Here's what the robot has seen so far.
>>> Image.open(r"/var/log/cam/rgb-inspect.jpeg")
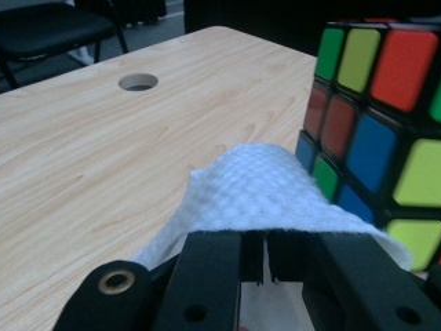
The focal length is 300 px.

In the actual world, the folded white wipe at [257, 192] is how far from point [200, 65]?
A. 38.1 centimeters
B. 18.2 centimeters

A. 38.1 centimeters

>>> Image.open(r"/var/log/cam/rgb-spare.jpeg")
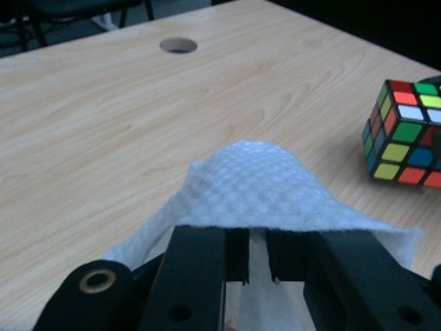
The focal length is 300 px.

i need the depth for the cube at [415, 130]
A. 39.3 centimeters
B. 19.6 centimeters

B. 19.6 centimeters

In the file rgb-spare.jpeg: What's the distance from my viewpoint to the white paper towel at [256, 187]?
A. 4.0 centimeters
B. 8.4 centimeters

B. 8.4 centimeters

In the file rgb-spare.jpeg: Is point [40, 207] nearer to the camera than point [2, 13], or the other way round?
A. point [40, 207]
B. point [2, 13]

A. point [40, 207]

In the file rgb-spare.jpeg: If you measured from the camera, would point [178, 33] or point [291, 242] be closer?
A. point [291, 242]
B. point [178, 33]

A. point [291, 242]

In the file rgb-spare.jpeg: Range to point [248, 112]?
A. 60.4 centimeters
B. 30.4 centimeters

B. 30.4 centimeters

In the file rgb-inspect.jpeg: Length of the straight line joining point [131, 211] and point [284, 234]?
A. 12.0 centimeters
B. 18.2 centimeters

B. 18.2 centimeters

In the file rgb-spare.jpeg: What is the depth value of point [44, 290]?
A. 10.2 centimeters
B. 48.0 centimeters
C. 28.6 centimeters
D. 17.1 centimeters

D. 17.1 centimeters

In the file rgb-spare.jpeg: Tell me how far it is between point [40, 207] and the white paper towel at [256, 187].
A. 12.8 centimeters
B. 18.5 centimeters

B. 18.5 centimeters

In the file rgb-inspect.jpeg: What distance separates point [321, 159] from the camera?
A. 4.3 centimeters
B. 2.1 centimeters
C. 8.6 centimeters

C. 8.6 centimeters

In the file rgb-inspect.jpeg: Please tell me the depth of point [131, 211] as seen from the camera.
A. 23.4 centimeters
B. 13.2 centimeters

A. 23.4 centimeters

